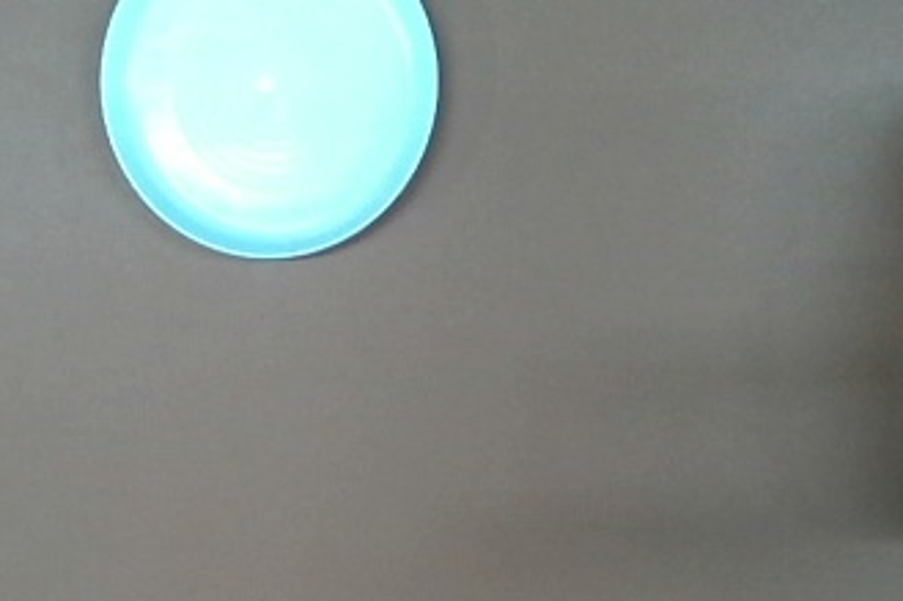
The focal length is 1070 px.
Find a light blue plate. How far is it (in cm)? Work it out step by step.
Position in the image: (270, 59)
Edge pixels: (102, 80), (437, 80)
Size in pixels = 437 − 102 = 335 px
Physical size ≈ 18.5 cm
Depth = focal length × physical size ÷ size in pixels = 1070 × 18.5 ÷ 335 = 59.1 cm
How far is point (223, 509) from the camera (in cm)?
64.7
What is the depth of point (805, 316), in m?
0.601
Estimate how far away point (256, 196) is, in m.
0.604
